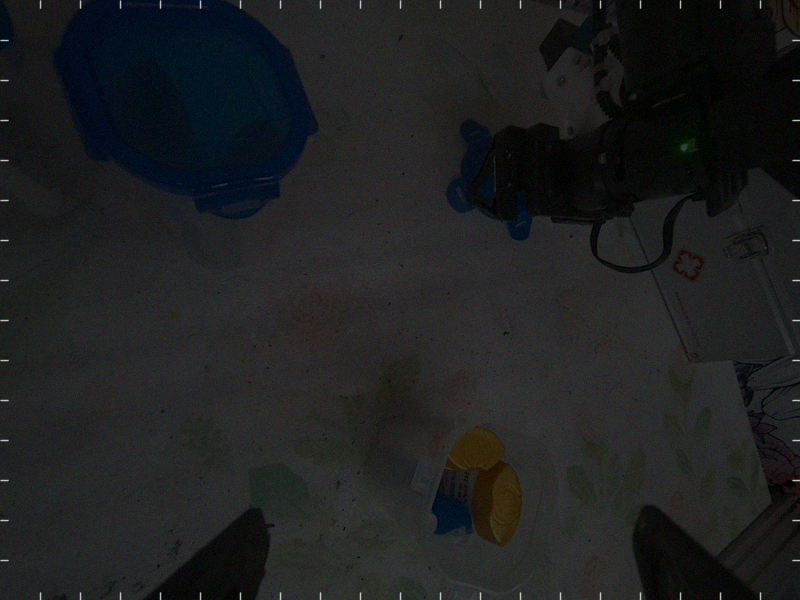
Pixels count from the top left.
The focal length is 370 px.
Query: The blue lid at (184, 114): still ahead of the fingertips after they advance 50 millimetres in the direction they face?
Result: Yep.
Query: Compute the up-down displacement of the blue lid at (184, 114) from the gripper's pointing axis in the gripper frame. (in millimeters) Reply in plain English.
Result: For the arm to point straight at the blue lid at (184, 114), its up/down shift in the gripper's own frame is 90 millimetres up.
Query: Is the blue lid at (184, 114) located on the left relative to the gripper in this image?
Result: Yep.
